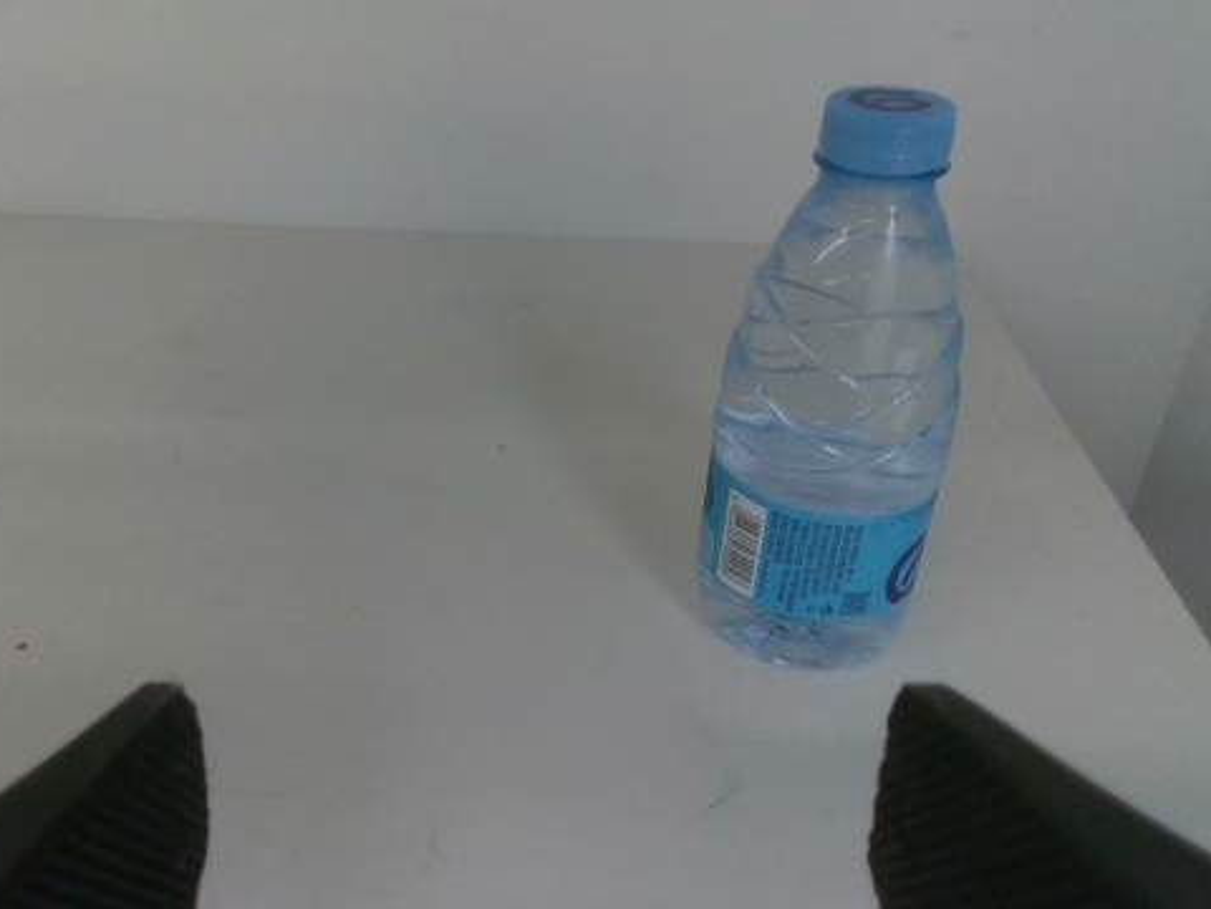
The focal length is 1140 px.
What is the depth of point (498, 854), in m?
0.288
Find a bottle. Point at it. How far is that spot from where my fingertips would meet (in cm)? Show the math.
Where the fingertips would meet: pixel (550, 757), depth ≈ 11.9 cm
Bottle: pixel (836, 402), depth ≈ 29.9 cm
Forward = object depth - fingertip depth = 29.9 - 11.9 = 18.0 cm
Right of the fingertips ≈ 8.5 cm
Down from the fingertips ≈ -4.5 cm
Total distance = sqrt(forward^2 + right^2 + down^2) = sqrt(18.0^2 + 8.5^2 + (-4.5)^2) = 20.4 cm
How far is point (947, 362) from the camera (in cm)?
30.1
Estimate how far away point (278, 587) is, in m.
0.377
